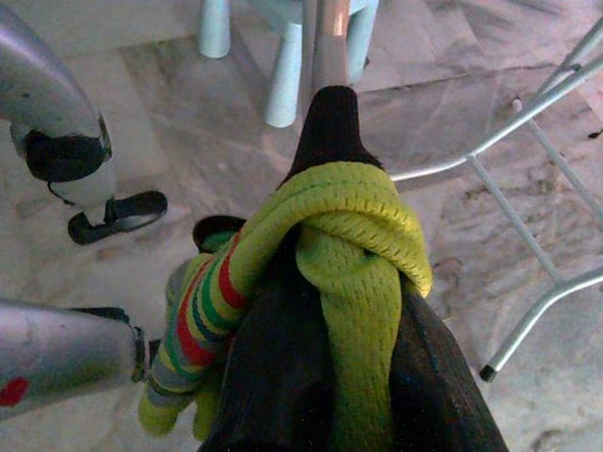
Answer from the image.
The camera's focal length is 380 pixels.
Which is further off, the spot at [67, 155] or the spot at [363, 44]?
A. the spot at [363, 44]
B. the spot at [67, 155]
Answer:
A.
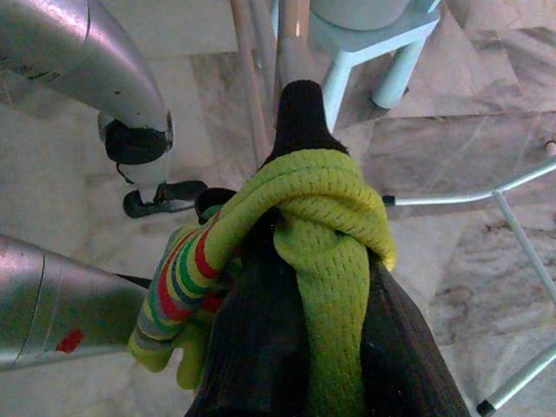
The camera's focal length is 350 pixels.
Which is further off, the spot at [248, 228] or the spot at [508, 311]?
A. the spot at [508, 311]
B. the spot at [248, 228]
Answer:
A.
